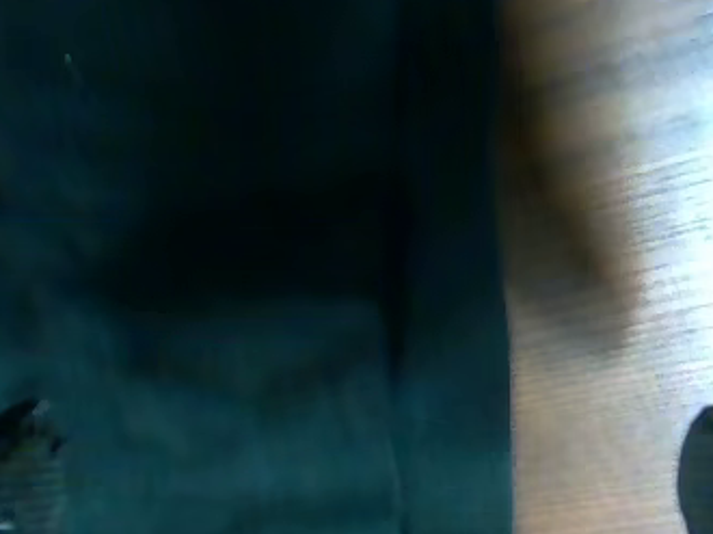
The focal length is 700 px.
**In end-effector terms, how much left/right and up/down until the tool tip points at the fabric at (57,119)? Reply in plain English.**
The move is 4.6 centimetres left and 3.7 centimetres up.

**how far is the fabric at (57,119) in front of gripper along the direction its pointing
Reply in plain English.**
That'd be 2.4 centimetres.

